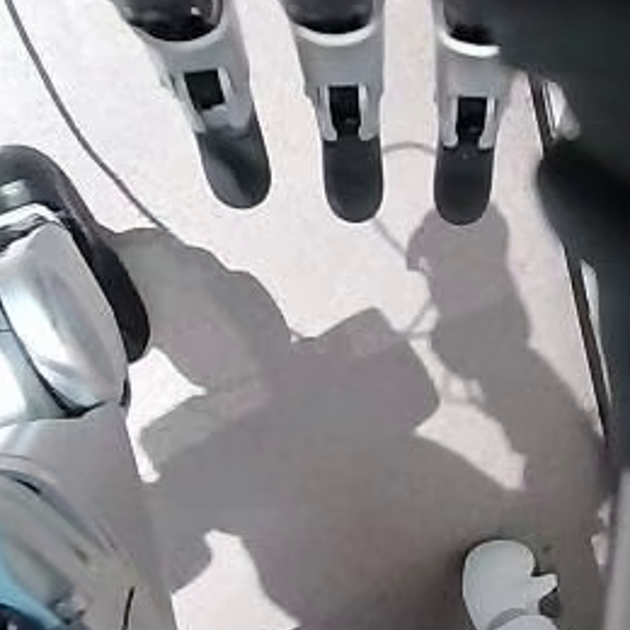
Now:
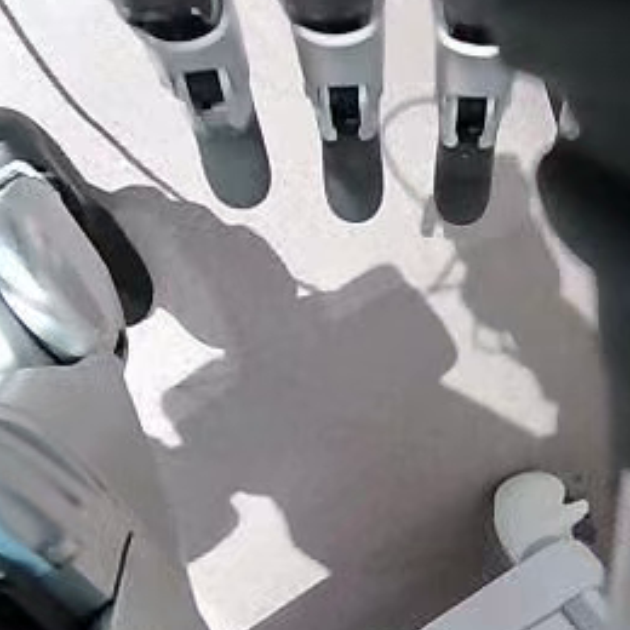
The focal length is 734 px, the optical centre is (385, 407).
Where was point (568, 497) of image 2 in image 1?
[536, 570]
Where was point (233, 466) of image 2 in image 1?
[209, 508]
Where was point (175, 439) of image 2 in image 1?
[153, 476]
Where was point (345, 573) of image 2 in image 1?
[310, 625]
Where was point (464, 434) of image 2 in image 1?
[440, 496]
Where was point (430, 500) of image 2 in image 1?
[401, 558]
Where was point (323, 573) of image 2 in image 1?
[288, 623]
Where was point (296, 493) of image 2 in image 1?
[269, 541]
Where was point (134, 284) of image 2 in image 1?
[133, 325]
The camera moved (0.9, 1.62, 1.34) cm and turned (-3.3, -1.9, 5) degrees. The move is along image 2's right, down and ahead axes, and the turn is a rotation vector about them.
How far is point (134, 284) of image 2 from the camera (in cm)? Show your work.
Match in image 1: (133, 325)
Lens distortion: small
With the camera's turn undone = (133, 325) rotated by (3.3, 1.9, -5) degrees = (150, 304)
Disparity in y = 304 - 284 = 20 px
Pixels from centre = 304 - 407 = -103 px
Depth = (focal length * move down - pixels from centre * move ahead) / disparity = (734 * 1.62 - (-103) * 1.34) / 20 = (1189.08 - (-138.02)) / 20 = 1327.1 / 20 = 66.4 cm
